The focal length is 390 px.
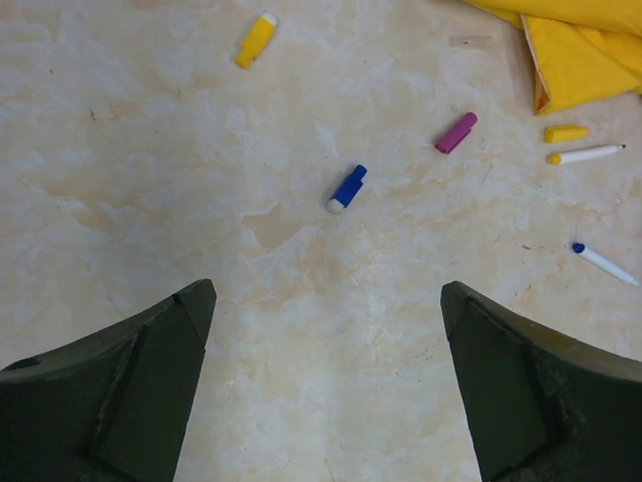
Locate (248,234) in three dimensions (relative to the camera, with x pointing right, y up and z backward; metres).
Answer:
(-0.055, 0.005, -0.275)

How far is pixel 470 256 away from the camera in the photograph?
324 millimetres

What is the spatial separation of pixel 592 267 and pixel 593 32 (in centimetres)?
20.1

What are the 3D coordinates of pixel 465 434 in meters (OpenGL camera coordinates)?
(0.117, -0.161, -0.325)

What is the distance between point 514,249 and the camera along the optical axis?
13.19 inches

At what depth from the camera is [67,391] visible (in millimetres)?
68

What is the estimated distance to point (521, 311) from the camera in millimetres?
338

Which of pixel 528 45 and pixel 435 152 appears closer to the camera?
pixel 435 152

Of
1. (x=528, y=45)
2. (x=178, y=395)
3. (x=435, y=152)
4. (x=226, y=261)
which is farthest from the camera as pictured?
(x=528, y=45)

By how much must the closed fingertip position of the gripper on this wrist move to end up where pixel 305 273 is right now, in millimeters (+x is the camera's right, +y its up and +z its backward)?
(-16, -4, -137)

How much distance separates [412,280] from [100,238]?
224 millimetres

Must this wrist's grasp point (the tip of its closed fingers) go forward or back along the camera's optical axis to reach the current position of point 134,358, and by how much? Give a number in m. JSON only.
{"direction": "back", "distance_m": 0.059}

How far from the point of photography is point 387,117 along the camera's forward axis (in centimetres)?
30.2

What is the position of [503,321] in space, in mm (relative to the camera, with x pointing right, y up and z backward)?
(46, -21, -101)

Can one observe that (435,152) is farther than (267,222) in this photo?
Yes

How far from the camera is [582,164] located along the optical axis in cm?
35.4

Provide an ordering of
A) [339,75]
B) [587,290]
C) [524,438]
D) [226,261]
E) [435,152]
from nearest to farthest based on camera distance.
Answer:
[524,438], [226,261], [339,75], [435,152], [587,290]

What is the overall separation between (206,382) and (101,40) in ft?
0.769

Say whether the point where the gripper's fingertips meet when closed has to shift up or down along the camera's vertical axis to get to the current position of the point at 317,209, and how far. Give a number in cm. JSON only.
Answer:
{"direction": "up", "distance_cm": 4.3}

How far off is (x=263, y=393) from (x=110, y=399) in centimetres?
21.2

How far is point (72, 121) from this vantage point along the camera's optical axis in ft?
0.803

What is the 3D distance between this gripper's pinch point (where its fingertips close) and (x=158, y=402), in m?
0.069

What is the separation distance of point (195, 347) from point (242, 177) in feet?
0.543

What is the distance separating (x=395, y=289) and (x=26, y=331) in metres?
0.249

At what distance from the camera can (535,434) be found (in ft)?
0.269

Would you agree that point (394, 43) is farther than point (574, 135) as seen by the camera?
No

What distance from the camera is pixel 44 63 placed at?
0.240m
